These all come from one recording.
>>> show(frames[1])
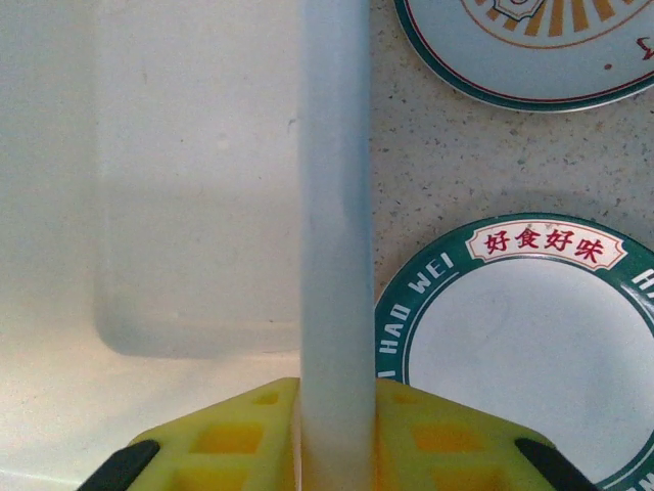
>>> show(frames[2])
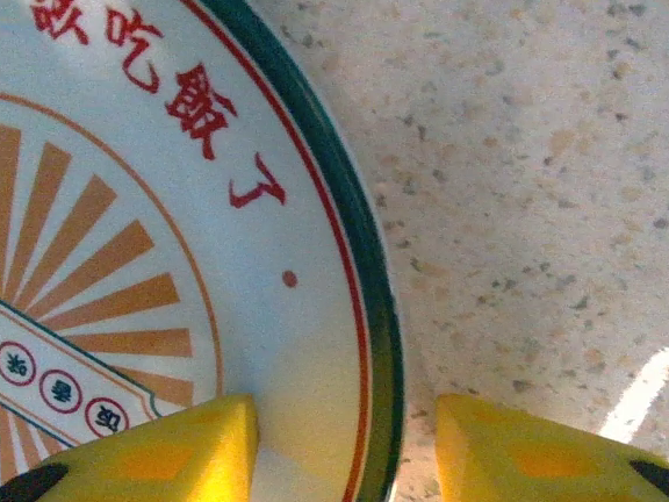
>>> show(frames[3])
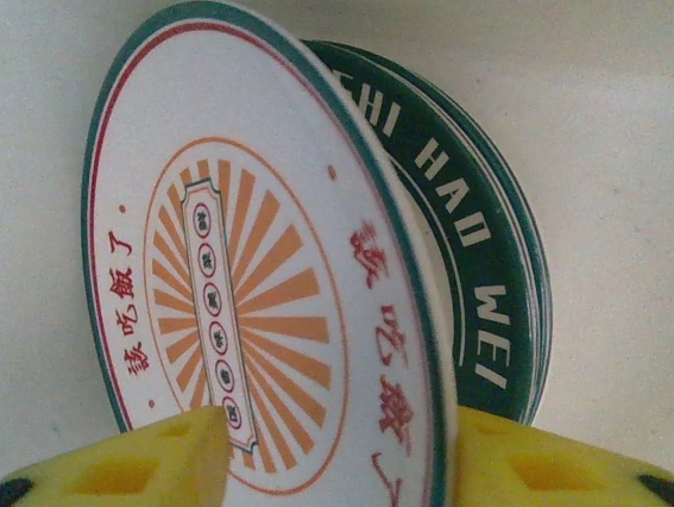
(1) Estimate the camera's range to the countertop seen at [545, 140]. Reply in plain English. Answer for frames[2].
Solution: It's 78 millimeters away.
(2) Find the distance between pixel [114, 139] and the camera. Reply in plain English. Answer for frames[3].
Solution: Maybe 163 millimeters.
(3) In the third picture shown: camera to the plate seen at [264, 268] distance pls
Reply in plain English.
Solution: About 120 millimeters.
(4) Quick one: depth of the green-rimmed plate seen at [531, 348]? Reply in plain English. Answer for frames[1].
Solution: It's about 224 millimeters away.
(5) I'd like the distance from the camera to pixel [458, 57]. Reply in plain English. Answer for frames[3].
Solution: I'd say 154 millimeters.
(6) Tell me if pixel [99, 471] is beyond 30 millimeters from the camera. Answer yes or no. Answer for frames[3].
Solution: Yes
